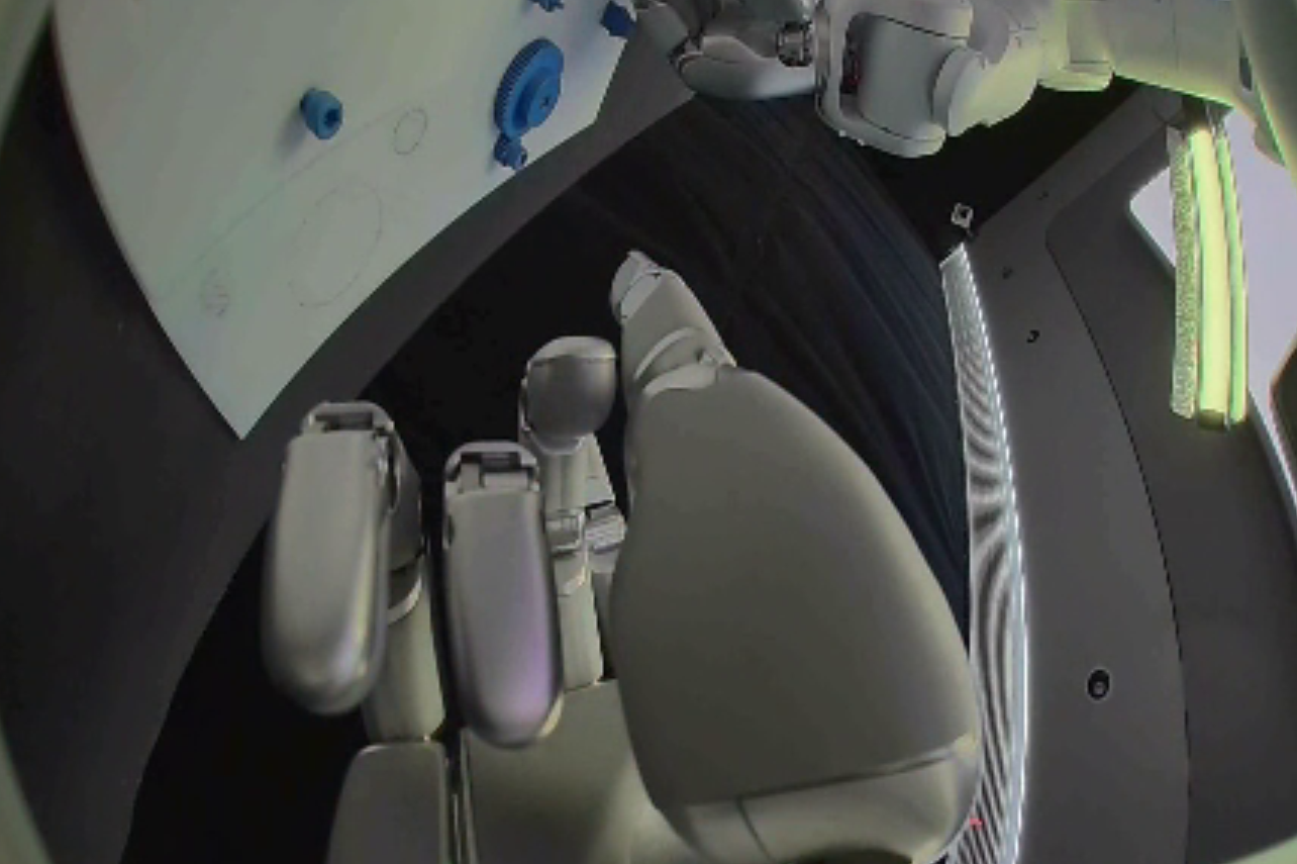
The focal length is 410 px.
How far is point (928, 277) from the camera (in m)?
2.334
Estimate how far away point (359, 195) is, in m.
0.159
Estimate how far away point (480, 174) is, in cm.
26.0
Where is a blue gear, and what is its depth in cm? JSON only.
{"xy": [528, 89], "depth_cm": 22.3}
